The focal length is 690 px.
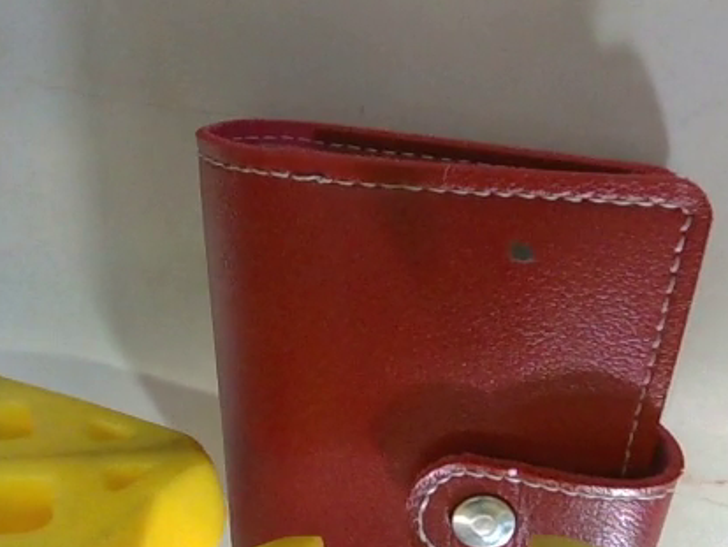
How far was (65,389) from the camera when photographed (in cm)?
15.8

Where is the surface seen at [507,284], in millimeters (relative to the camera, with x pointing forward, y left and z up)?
(93, -20, -1)

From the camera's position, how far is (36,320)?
0.503ft

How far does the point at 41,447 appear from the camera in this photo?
0.314ft

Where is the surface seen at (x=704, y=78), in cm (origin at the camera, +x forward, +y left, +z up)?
(9.3, -4.7, 2.7)

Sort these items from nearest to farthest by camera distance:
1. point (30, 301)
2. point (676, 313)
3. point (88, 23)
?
point (676, 313) < point (88, 23) < point (30, 301)

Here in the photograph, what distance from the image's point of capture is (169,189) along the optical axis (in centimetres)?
12.9

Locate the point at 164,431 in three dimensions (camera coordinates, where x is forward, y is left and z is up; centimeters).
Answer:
(10.5, 3.0, -2.4)

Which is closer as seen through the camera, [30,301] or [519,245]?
[519,245]

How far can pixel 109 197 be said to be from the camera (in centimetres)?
13.5

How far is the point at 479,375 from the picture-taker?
3.84 inches

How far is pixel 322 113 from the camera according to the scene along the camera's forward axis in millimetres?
114

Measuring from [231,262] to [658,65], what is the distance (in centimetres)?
6.6

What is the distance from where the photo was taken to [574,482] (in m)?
0.097

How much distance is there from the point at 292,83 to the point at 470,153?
0.103 feet

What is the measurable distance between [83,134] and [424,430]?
82mm

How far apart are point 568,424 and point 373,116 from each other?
56 millimetres

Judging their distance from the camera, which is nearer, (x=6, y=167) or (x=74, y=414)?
(x=74, y=414)

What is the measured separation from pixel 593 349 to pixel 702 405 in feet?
0.100

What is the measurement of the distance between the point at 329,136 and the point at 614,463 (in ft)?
0.216

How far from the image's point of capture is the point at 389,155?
10.6 cm

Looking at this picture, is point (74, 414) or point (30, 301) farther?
point (30, 301)

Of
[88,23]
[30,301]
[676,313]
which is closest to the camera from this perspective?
[676,313]
